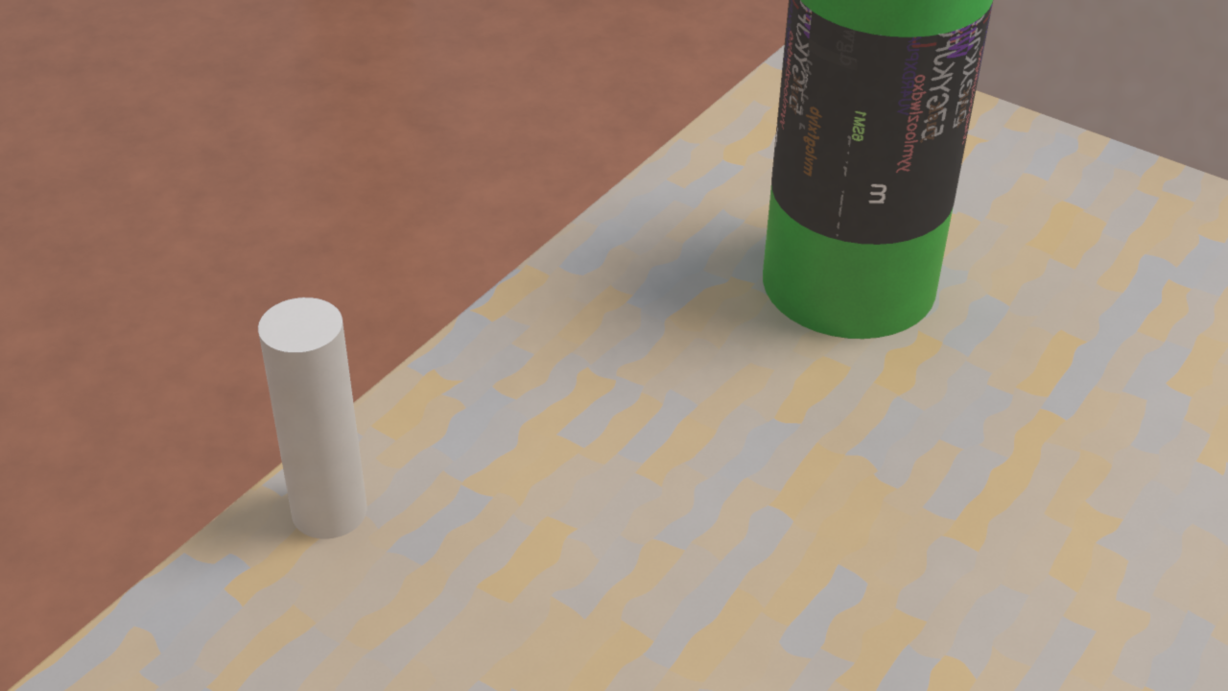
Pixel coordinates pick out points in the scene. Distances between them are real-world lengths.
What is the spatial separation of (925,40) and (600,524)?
0.551 ft

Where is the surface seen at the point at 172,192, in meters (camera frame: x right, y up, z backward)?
(-0.562, 0.195, -2.043)

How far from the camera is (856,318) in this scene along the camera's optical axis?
20.78 inches

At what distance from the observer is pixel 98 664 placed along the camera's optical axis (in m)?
0.432

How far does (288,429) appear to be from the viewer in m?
0.438

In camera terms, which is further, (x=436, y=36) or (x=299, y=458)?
(x=436, y=36)

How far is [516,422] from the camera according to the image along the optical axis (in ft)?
1.648

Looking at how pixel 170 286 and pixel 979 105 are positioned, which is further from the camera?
pixel 170 286

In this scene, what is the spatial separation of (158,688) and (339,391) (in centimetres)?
9.2

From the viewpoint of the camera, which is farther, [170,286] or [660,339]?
[170,286]

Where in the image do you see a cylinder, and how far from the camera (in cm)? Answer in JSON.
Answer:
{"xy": [314, 416], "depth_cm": 43.3}

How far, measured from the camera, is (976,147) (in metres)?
0.617

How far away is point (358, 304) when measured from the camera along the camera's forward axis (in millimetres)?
1885

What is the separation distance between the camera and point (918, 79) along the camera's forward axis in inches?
18.38

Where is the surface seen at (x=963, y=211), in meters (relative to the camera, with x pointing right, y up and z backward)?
(0.128, 0.049, -0.587)

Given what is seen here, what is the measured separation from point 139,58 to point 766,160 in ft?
6.080

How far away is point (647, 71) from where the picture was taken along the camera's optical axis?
2270mm

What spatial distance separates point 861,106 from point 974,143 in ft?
0.523
